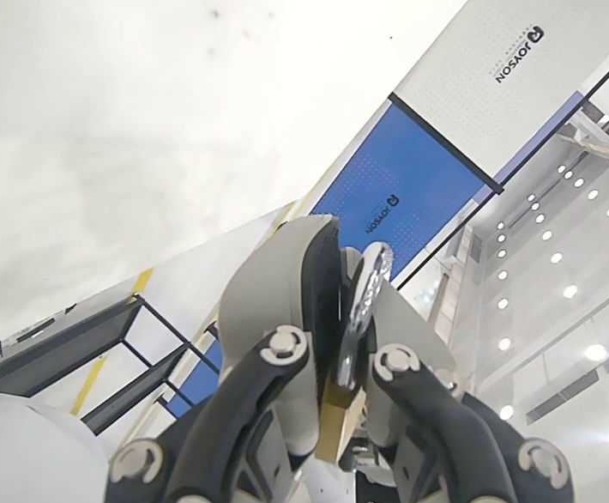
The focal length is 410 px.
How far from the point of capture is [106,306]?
2.27 meters

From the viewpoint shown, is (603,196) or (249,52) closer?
(249,52)

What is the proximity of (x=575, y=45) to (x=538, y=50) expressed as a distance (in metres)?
0.22

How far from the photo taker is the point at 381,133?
3152 millimetres

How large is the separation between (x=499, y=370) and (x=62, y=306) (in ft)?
36.89

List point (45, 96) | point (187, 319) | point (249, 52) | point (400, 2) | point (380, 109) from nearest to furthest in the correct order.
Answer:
point (45, 96)
point (249, 52)
point (400, 2)
point (380, 109)
point (187, 319)

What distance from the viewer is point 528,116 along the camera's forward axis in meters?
2.63

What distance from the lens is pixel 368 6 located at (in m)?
0.30

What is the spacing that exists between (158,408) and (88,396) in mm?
3271

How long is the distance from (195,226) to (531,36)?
2.94 m

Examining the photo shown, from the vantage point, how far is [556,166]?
34.629 ft

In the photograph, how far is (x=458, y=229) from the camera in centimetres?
315.1

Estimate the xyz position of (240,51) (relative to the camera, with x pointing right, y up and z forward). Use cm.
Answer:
(-3.5, 11.1, 23.3)

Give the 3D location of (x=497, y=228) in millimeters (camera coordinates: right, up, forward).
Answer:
(5934, 708, 12060)

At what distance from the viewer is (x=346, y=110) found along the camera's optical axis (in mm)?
480

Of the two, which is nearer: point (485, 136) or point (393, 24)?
point (393, 24)

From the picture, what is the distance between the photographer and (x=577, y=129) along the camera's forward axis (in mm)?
10117
